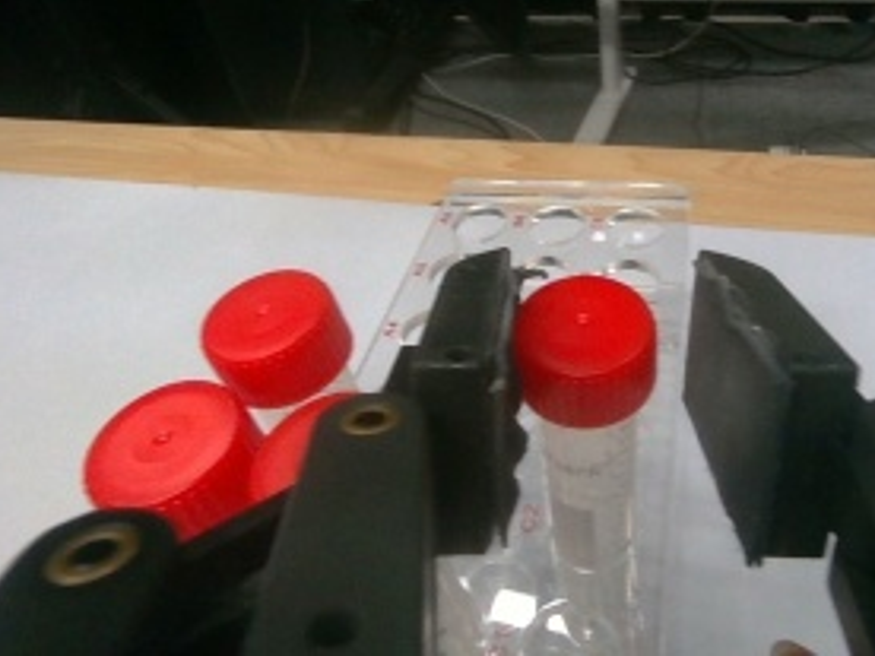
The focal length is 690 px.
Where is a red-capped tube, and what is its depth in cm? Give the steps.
Location: (584, 350)
Endpoints: (586, 277), (586, 426)
Size in pixels = 426 − 277 = 149 px
Actual size ≈ 1.9 cm
Distance = focal length × actual size ÷ size in pixels = 690 × 1.9 ÷ 149 = 8.8 cm
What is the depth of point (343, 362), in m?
0.11
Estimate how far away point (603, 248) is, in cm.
20.0
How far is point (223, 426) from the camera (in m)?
0.09
